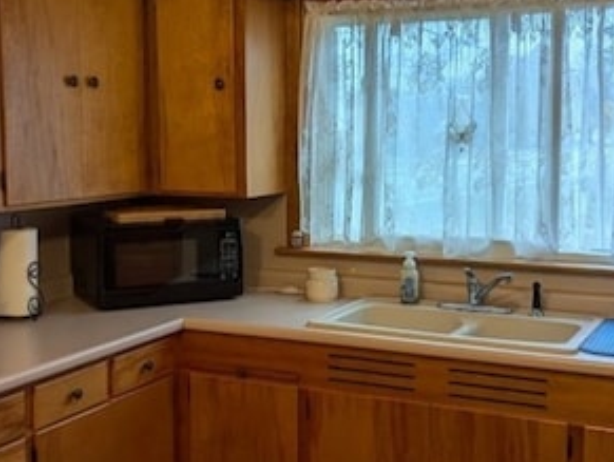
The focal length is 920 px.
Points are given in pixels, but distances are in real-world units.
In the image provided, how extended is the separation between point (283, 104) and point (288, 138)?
13 cm

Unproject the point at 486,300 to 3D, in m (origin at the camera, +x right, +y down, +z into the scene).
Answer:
(0.62, 0.24, 3.17)

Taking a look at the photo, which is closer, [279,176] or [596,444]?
[596,444]

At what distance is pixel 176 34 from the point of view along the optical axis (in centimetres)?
331

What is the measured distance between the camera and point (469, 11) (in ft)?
10.2

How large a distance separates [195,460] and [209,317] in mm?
482

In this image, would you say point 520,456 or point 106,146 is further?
point 106,146

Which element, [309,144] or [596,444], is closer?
[596,444]

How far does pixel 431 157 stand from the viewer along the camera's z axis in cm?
323

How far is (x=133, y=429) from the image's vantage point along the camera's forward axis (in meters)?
2.84

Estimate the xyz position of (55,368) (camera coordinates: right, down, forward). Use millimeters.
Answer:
(-683, 373, 2490)

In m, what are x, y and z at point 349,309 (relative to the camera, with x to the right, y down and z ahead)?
(0.14, 0.27, 3.16)

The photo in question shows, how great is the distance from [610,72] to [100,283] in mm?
1819

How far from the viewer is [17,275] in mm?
2990

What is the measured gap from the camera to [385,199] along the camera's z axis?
10.9 ft

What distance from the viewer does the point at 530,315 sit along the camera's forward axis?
9.98ft

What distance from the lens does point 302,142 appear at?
3.43m

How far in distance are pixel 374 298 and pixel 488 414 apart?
816 mm

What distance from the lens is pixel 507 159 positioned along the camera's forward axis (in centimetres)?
311

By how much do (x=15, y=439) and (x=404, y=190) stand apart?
1.58 metres

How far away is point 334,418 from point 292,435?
0.16m
